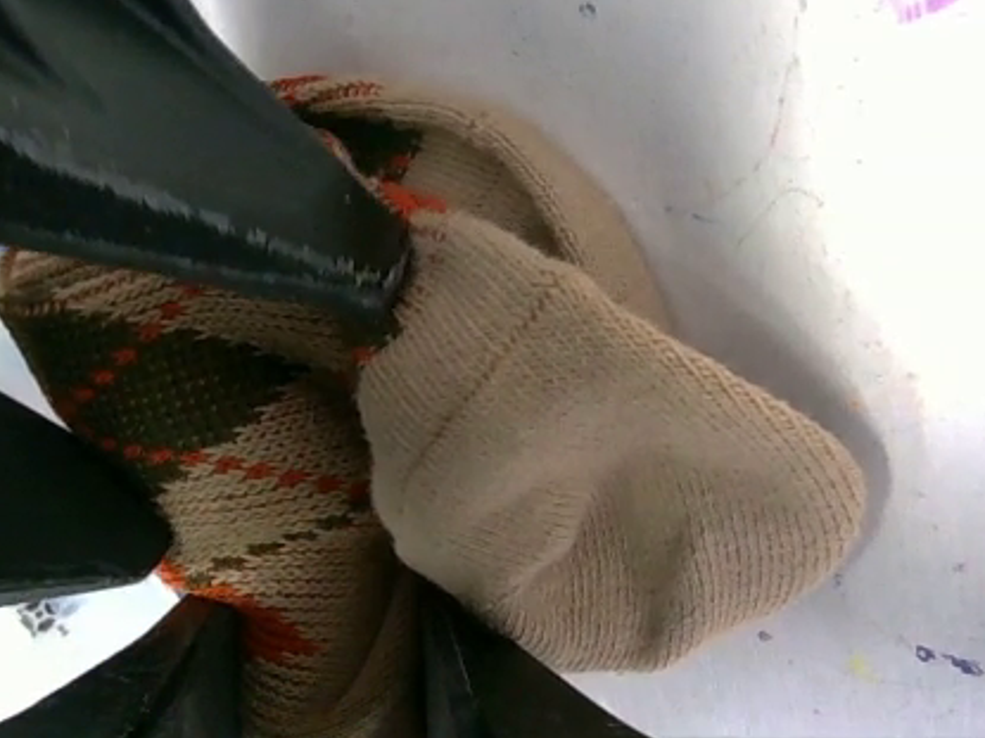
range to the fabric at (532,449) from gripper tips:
6.3 cm
